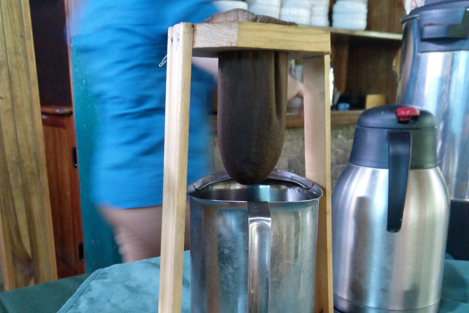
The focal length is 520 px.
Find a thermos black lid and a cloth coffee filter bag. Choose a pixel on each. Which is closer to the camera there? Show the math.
Thermos black lid: pixel (384, 132), depth ~ 66.2 cm
Cloth coffee filter bag: pixel (251, 105), depth ~ 58.2 cm
Comparison: 58.2 < 66.2
Closer to the camera: cloth coffee filter bag
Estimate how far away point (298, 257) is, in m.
0.60
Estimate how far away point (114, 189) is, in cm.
83.9
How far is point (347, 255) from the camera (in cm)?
67.9
